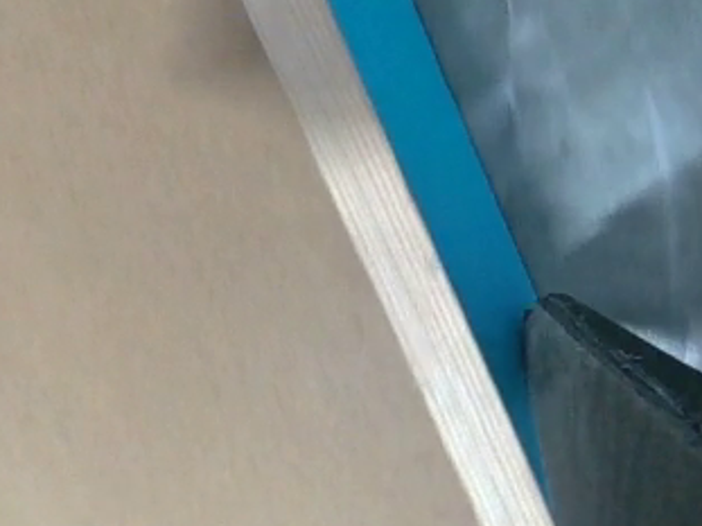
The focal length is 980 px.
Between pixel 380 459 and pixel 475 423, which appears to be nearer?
pixel 475 423

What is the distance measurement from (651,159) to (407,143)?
0.114ft

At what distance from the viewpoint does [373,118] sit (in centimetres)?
14.5

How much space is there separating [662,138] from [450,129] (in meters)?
0.031

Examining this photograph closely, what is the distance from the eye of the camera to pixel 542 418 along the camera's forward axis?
140mm

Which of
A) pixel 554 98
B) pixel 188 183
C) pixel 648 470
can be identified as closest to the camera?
pixel 648 470

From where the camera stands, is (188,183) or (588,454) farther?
(188,183)

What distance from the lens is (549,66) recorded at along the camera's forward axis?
5.65 inches

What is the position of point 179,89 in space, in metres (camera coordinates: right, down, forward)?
(-0.031, -0.032, 0.175)

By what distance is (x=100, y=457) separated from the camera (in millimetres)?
245

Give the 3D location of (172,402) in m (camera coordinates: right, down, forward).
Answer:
(-0.040, 0.031, 0.217)

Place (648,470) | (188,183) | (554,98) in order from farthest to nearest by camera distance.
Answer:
1. (188,183)
2. (554,98)
3. (648,470)

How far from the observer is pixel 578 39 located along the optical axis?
0.457 ft

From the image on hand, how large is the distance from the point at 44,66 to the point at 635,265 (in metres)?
0.120

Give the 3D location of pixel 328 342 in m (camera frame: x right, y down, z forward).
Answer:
(-0.004, 0.014, 0.181)

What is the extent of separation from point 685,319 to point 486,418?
3.4 cm

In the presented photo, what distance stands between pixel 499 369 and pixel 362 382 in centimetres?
3.3

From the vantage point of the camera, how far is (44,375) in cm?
24.4

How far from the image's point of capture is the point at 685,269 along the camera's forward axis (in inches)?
5.75

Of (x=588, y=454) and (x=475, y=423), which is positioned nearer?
(x=588, y=454)

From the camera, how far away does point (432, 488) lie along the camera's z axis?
0.598 feet

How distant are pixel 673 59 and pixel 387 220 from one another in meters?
0.047

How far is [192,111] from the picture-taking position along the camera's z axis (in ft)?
0.574
